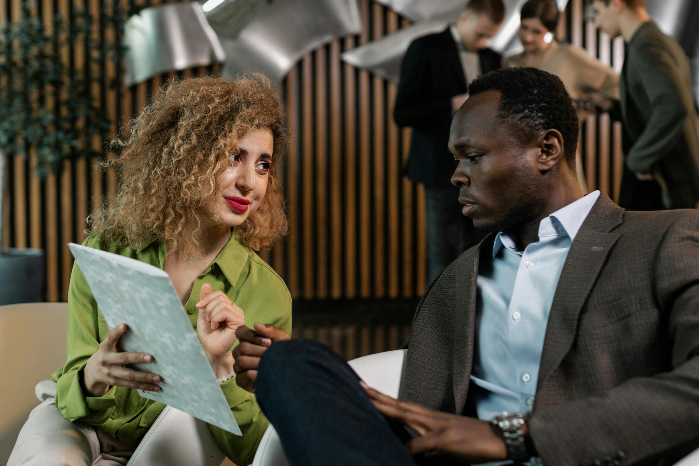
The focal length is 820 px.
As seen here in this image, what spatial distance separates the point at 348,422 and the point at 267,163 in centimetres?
87

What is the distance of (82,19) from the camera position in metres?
5.27

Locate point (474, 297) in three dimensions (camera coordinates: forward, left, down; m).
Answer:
(1.61, -0.24, 0.12)

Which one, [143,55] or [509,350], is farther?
[143,55]

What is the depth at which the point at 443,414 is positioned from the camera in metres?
1.30

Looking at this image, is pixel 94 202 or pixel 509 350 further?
pixel 94 202

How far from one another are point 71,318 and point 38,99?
361cm

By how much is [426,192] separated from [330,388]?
11.5 feet

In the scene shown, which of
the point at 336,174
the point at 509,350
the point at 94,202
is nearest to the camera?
the point at 509,350

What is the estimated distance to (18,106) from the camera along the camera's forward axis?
4.88 m

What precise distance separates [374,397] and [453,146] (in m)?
0.56

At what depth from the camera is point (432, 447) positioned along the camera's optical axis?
1.26 m

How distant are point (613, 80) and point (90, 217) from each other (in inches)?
138

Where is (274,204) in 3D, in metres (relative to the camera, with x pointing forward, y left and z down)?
(2.09, 0.19, -0.07)

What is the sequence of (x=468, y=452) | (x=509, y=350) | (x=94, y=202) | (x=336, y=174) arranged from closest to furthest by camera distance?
(x=468, y=452) < (x=509, y=350) < (x=94, y=202) < (x=336, y=174)

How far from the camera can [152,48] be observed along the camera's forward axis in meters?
5.81

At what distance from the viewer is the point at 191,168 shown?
181 cm

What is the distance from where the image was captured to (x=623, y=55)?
569 centimetres

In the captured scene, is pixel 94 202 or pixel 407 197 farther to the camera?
pixel 407 197

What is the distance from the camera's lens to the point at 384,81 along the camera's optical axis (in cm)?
607

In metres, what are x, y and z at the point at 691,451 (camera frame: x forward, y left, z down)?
(1.30, -0.53, 0.34)

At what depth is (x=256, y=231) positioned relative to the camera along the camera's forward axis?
2.01 metres

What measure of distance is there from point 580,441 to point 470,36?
11.1 feet
